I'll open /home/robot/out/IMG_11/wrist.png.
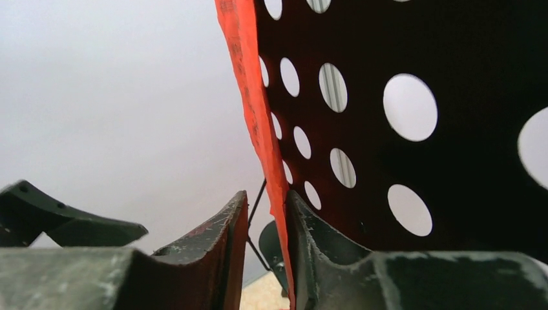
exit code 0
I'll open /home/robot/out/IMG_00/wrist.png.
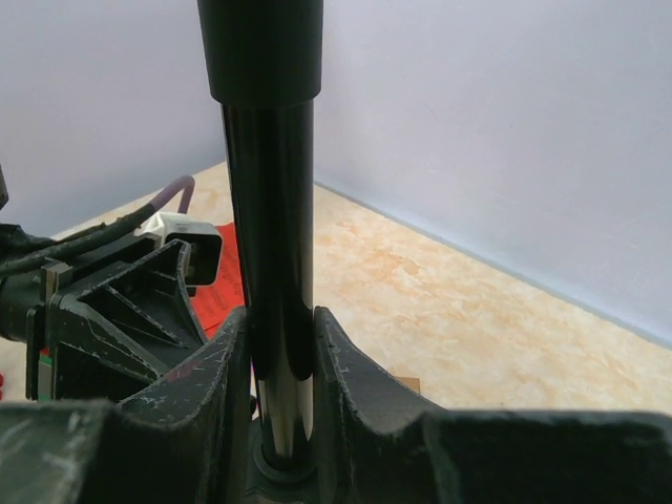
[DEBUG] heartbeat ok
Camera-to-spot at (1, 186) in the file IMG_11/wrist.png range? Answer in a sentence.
From where the picture was taken, the spot at (1, 186) in the file IMG_11/wrist.png is about 0.541 m away.
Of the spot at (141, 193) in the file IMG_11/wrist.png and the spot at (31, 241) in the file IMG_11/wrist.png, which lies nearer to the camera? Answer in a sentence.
Checking the spot at (141, 193) in the file IMG_11/wrist.png against the spot at (31, 241) in the file IMG_11/wrist.png, the one with less depth is the spot at (31, 241) in the file IMG_11/wrist.png.
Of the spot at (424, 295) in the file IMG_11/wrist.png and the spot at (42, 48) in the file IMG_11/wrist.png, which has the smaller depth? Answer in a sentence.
Of the spot at (424, 295) in the file IMG_11/wrist.png and the spot at (42, 48) in the file IMG_11/wrist.png, nearest the camera position is the spot at (424, 295) in the file IMG_11/wrist.png.
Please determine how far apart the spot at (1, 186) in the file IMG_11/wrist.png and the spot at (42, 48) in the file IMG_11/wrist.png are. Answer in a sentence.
The real-world distance between the spot at (1, 186) in the file IMG_11/wrist.png and the spot at (42, 48) in the file IMG_11/wrist.png is approximately 0.280 m.
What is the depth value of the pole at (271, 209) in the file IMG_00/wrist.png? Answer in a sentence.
The camera is separated from the pole at (271, 209) in the file IMG_00/wrist.png by 0.102 m.
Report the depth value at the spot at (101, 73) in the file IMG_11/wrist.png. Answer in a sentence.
From the lens, the spot at (101, 73) in the file IMG_11/wrist.png is about 0.558 m away.
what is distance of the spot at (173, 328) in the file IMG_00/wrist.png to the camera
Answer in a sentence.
Looking through the camera, the spot at (173, 328) in the file IMG_00/wrist.png is about 0.209 m away.
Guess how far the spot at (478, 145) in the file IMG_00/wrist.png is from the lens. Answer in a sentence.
The distance between the lens and the spot at (478, 145) in the file IMG_00/wrist.png is 0.644 m.
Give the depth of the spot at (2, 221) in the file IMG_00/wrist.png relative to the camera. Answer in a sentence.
Along the camera's viewing axis, the spot at (2, 221) in the file IMG_00/wrist.png is 0.682 m out.
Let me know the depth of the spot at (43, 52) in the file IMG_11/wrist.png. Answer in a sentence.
The spot at (43, 52) in the file IMG_11/wrist.png is at a depth of 0.511 m.
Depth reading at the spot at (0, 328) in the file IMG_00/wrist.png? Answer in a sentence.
From where the picture was taken, the spot at (0, 328) in the file IMG_00/wrist.png is about 0.218 m away.
